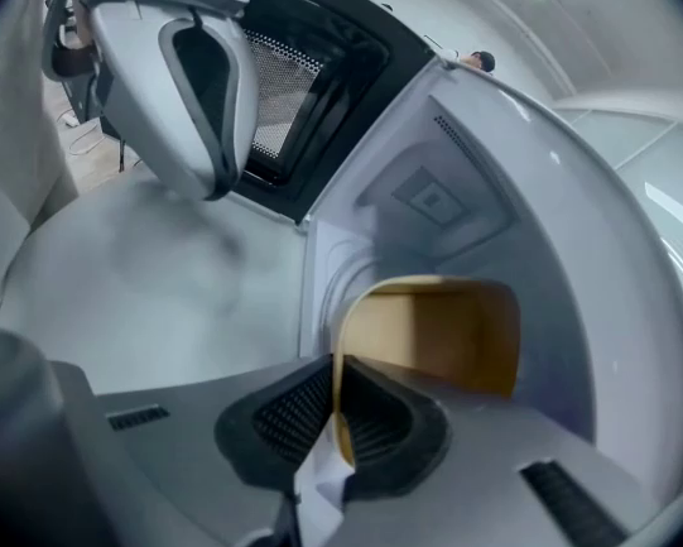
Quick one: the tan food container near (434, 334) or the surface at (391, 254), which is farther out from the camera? The surface at (391, 254)
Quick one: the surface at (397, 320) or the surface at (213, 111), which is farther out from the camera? The surface at (397, 320)
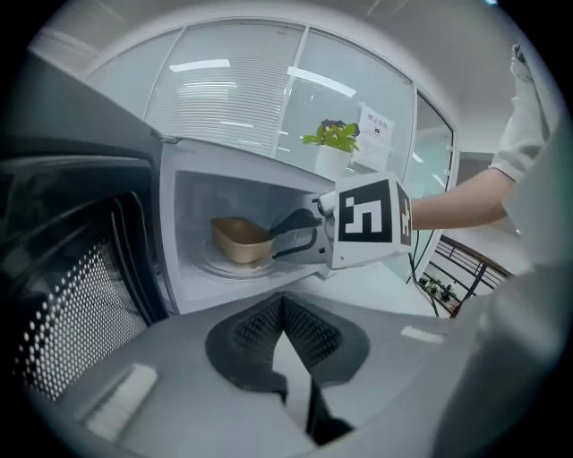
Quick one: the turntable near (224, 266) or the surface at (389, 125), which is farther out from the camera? The surface at (389, 125)
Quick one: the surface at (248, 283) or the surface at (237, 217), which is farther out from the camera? The surface at (237, 217)
